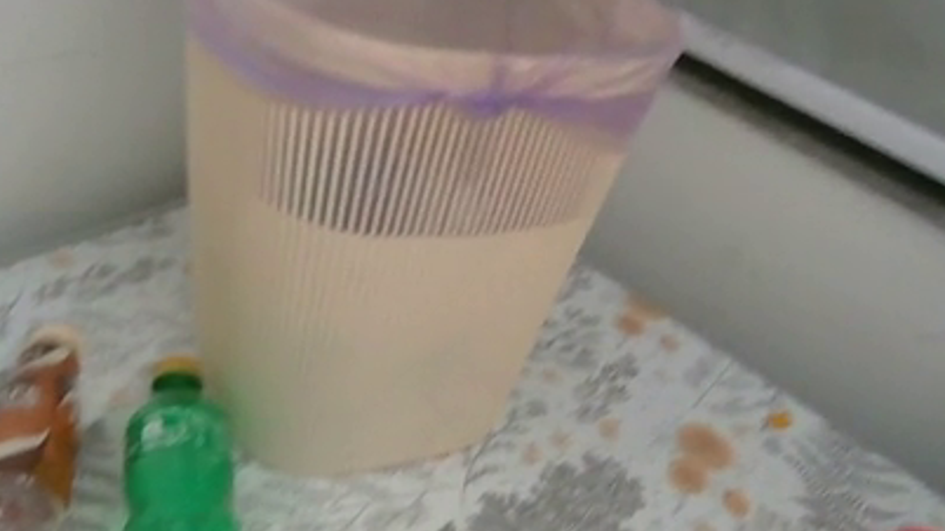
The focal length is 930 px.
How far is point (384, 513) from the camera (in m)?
0.584
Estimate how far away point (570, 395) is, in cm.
71.7
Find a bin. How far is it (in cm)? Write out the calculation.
Pixel: (384, 325)
Opposite edges: (189, 173), (619, 168)
Apparent size = sqrt((619 - 189)**2 + (173 - 168)**2) = 430 px
Actual size ~ 23.5 cm
Distance = focal length * actual size / apparent size = 930 * 23.5 / 430 = 50.8 cm
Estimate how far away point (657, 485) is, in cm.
66.3
